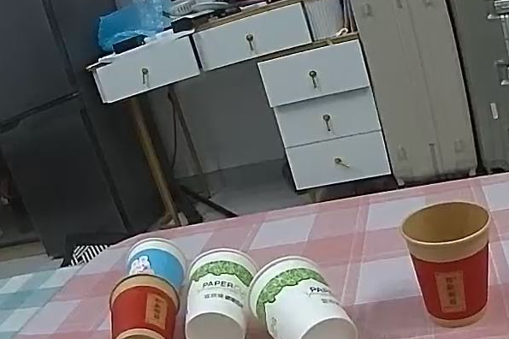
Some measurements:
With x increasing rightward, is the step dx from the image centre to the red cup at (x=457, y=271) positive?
yes
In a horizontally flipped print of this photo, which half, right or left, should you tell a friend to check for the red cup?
left
